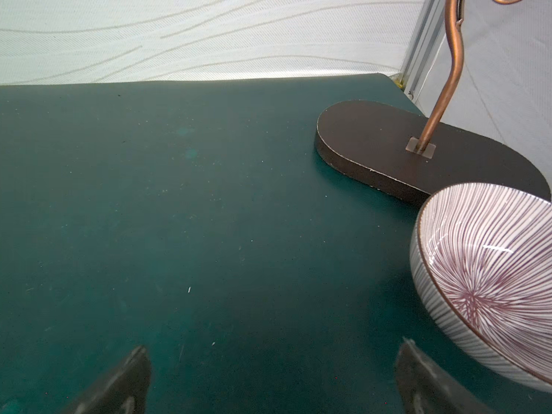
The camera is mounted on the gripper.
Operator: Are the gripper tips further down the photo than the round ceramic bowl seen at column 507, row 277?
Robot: yes
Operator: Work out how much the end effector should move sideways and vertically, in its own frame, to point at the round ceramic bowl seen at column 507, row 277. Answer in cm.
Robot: 16.2 right / 2.3 down
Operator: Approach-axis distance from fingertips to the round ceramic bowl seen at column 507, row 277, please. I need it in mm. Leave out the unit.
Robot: 75
